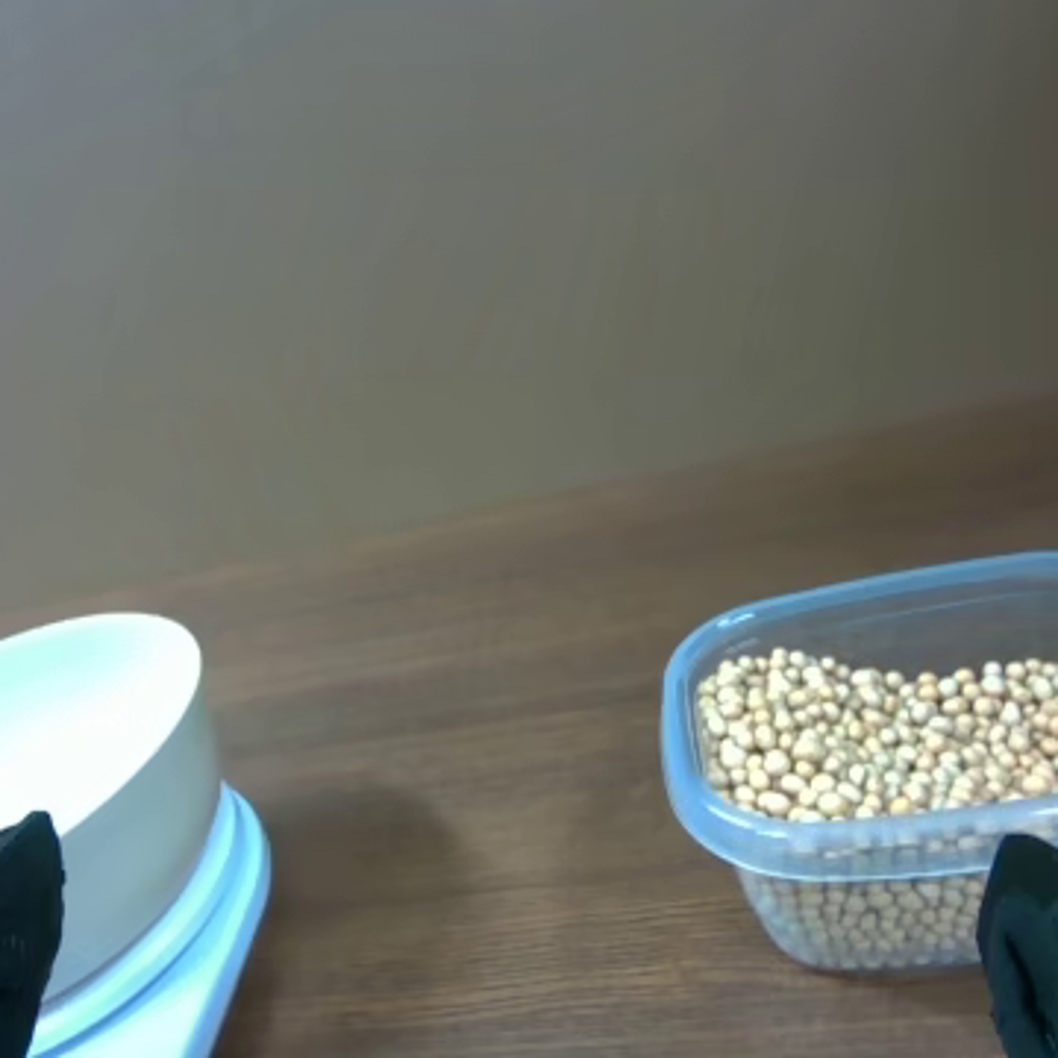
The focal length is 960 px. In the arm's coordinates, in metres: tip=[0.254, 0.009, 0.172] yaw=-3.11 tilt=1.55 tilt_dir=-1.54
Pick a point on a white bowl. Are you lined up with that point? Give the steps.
White bowl: at (54, 721)
Spot straight below the gripper: below the picture
Gap right in the picture ~ -0.232 m
Gap up in the picture ~ 0.247 m
Picture right, in the arm's axes = (cos(yaw), sin(yaw)) = (cos(-3.11), sin(-3.11)) = (-1.000, -0.032)
Picture up, in the arm's axes = (-sin(yaw), cos(yaw)) = (0.032, -1.000)
Move = gap right * picture right + gap up * picture up = -0.232 * (-1.000, -0.032) + 0.247 * (0.032, -1.000) = (0.240, -0.240) m
Goal = tip + move = (0.254, 0.009) + (0.240, -0.240) = (0.494, -0.231) m
Length of the move = sqrt(0.240**2 + (-0.240)**2) = 0.339 m
Lined up (within 0.02 m)? 0.339 >= 0.02, so no
